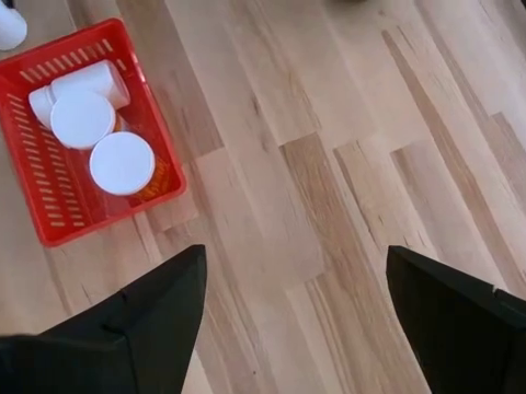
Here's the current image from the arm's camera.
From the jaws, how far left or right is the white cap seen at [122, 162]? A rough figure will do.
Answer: Left 11 cm.
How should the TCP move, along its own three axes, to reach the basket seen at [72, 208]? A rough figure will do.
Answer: Left 18 cm, down 6 cm and forward 18 cm.
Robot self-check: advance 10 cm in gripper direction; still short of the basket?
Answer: Yes.
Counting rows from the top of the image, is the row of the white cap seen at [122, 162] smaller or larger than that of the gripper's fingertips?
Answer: Smaller.
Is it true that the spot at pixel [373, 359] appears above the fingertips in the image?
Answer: No.
